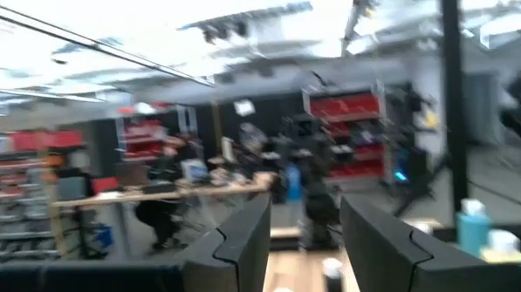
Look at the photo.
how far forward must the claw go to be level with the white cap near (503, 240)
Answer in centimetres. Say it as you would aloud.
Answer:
Twenty-two centimetres.
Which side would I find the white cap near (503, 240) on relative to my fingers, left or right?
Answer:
Right.
